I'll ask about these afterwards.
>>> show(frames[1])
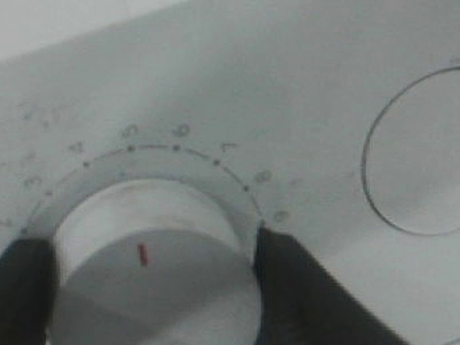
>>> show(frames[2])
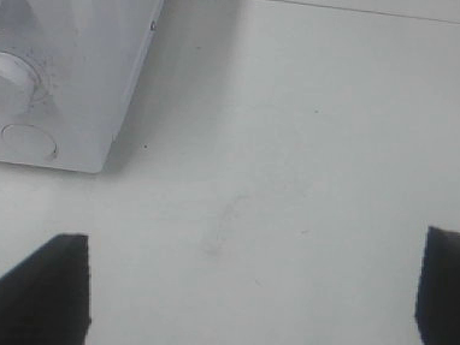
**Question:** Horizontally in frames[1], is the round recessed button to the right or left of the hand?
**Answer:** right

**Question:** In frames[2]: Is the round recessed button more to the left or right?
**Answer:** left

